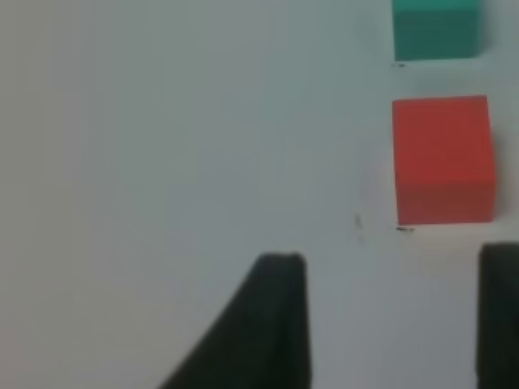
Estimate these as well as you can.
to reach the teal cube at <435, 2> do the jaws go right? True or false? true
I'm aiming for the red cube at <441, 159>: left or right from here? right
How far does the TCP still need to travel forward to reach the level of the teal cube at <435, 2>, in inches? approx. 11.0 inches
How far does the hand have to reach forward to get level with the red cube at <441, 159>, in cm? approx. 21.0 centimetres
